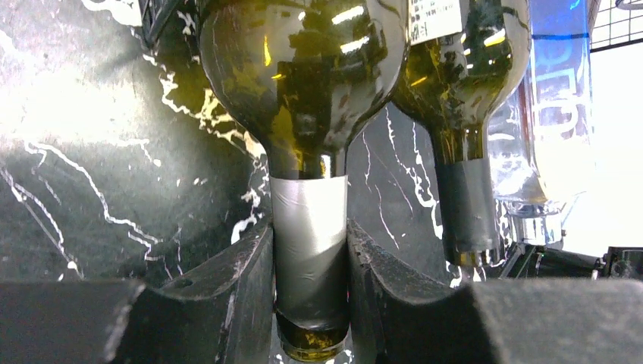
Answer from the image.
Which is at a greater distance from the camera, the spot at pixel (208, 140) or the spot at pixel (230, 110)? The spot at pixel (208, 140).
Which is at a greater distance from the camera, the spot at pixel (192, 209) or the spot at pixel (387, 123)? The spot at pixel (387, 123).
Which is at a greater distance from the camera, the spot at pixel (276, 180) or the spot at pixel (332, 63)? The spot at pixel (276, 180).
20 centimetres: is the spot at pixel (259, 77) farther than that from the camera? No.
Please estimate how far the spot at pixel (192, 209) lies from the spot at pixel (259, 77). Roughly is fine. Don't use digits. Seven centimetres.
